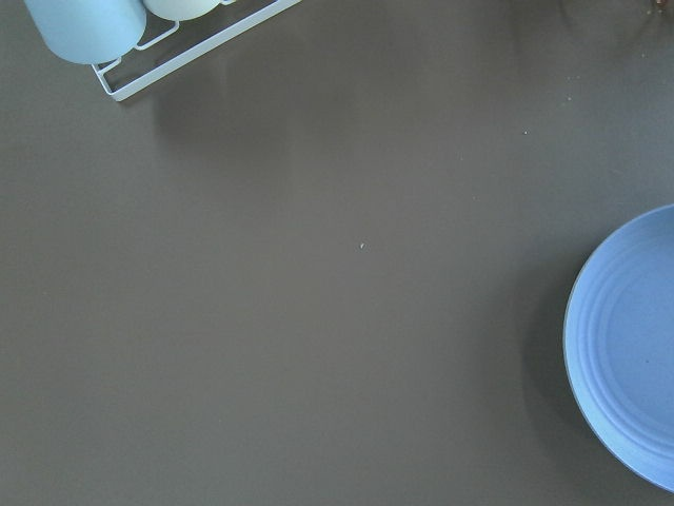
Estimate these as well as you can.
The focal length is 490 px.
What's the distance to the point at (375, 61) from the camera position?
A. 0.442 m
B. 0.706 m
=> A
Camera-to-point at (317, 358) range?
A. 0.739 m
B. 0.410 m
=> B
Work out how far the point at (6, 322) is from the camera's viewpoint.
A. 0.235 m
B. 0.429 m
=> B
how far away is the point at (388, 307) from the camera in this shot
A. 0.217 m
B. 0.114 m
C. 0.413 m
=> C
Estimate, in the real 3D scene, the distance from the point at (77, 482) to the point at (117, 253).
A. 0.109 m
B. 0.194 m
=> B
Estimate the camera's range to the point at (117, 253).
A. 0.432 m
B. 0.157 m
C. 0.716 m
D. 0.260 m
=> A
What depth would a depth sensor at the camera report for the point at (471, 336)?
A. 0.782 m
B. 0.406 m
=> B
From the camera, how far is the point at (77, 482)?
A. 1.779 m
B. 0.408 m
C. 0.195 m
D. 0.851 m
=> B
